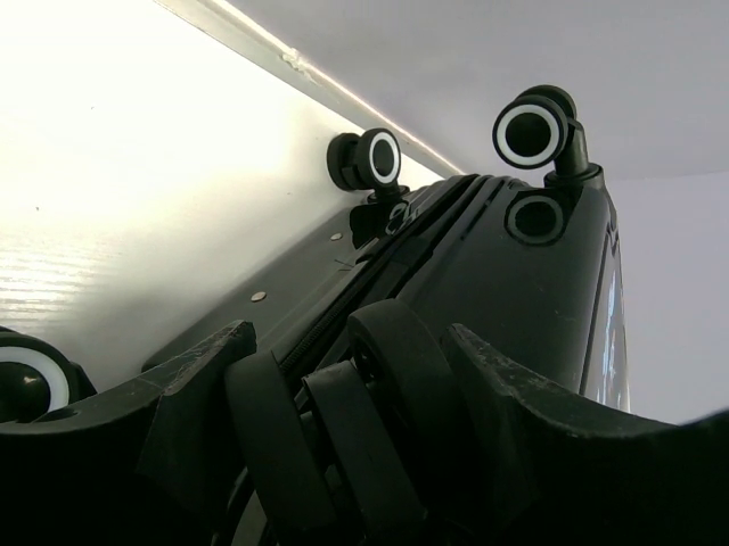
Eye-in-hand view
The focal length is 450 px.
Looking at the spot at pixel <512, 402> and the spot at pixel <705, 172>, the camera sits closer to the spot at pixel <512, 402>.
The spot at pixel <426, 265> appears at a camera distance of 246 mm.
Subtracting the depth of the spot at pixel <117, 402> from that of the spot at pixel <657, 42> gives 301 mm.
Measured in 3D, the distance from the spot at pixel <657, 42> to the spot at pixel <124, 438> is 484 mm.
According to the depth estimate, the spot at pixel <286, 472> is 83 mm from the camera.
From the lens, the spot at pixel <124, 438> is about 67 mm away.
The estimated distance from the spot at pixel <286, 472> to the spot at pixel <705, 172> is 805 mm.
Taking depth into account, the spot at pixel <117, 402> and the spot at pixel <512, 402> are 71 mm apart.
